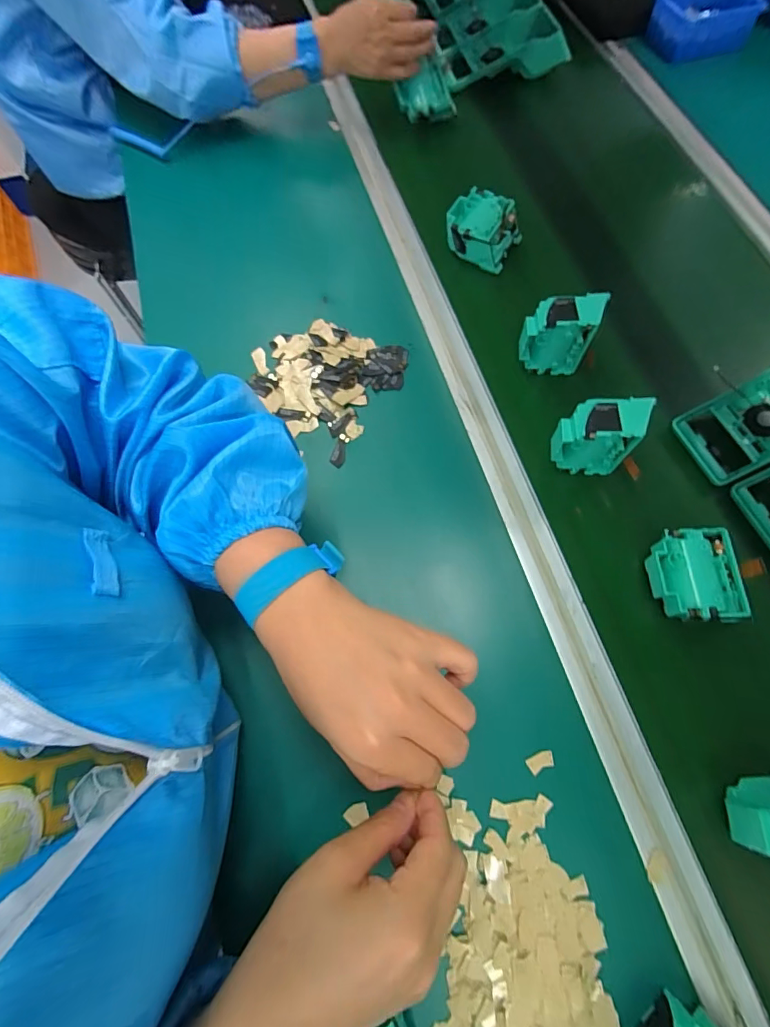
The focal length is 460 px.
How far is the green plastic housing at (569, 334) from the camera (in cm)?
47.2
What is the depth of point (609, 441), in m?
0.404
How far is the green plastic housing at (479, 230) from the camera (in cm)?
54.6
